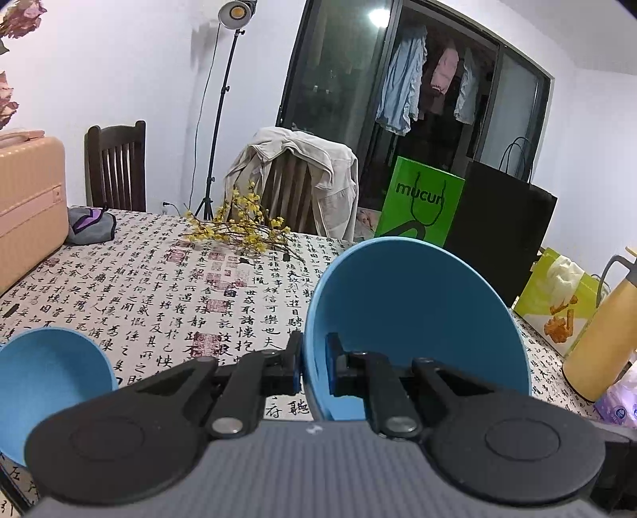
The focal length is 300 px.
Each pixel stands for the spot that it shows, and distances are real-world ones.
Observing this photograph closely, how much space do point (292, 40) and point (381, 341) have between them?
2088 millimetres

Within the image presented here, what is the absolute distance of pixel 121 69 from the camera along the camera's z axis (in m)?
0.719

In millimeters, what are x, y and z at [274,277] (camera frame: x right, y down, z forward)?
(-81, 23, 585)

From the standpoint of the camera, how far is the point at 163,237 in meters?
0.628

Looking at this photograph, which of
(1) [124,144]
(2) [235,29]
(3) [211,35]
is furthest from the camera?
(3) [211,35]

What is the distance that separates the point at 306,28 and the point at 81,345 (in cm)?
221.7

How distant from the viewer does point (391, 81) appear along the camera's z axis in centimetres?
237.2

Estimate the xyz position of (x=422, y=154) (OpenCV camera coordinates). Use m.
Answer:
(1.270, -1.311, 3.199)

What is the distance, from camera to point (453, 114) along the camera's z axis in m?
2.680

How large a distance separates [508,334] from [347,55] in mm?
2244

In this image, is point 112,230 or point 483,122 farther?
point 483,122

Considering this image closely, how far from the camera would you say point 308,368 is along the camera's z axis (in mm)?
109

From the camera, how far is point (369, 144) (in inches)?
81.24

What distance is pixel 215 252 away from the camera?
2.055 ft

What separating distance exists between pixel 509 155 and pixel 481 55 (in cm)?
105.9

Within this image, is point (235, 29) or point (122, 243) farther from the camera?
point (235, 29)

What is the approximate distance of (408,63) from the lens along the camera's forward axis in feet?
7.298

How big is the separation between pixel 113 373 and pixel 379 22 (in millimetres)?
2473

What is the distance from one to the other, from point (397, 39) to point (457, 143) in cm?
152.0

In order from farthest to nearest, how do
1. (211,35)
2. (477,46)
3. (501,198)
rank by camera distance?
(477,46) → (211,35) → (501,198)

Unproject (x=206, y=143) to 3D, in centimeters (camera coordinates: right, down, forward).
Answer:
(-67.7, -75.5, 165.0)

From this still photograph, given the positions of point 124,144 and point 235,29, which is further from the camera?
point 235,29

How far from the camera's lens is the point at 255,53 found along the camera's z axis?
4.928ft
